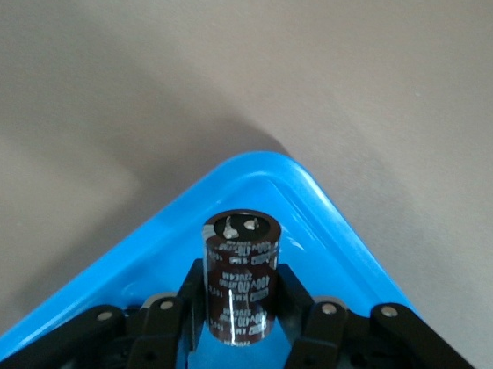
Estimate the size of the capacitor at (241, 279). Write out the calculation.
Physical size ≈ 5.2 cm
Endpoints: (241, 209), (241, 345)
Size in pixels = 345 - 209 = 136 px
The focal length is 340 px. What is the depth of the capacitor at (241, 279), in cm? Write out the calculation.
Depth = focal length · physical size / size in pixels = 340 · 5.2 / 136 = 13.0 cm
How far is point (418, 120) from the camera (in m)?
0.219
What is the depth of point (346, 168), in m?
0.225
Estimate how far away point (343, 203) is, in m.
0.231
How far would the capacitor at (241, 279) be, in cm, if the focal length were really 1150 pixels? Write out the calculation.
Depth = focal length · physical size / size in pixels = 1150 · 5.2 / 136 = 44.0 cm
